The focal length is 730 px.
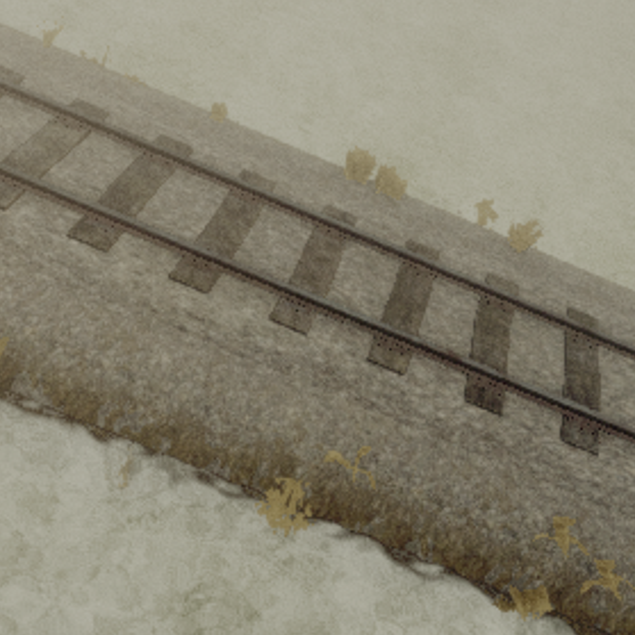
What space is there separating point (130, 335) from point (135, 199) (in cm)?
217

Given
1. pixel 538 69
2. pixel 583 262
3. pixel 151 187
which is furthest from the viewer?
pixel 538 69

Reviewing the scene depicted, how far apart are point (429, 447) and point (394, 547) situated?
3.93ft

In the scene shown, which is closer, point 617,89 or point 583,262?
point 583,262

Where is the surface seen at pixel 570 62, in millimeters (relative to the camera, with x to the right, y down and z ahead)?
(7544, -7561, 19981)

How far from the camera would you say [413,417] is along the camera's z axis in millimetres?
9792

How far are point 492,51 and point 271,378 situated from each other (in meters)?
13.6

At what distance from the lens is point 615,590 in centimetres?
894

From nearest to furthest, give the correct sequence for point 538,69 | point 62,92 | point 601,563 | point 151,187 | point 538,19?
point 601,563 → point 151,187 → point 62,92 → point 538,69 → point 538,19

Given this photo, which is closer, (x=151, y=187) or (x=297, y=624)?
(x=297, y=624)

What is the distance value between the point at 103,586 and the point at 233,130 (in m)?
6.99

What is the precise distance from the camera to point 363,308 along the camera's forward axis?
1054 cm

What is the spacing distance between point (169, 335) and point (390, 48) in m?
11.2

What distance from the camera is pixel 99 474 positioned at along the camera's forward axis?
31.2 feet

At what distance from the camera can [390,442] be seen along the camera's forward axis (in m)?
9.56

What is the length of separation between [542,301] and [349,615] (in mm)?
5268

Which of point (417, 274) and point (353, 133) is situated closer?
point (417, 274)

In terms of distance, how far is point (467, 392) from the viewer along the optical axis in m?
10.0

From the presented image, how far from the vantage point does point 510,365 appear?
10573mm

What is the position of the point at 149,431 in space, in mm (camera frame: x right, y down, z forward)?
(-1893, 1219, 9382)

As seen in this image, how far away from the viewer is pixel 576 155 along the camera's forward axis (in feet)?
55.4

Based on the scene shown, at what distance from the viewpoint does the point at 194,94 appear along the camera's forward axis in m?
14.5

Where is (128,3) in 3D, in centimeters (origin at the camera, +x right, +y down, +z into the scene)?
(-415, -696, 1575)
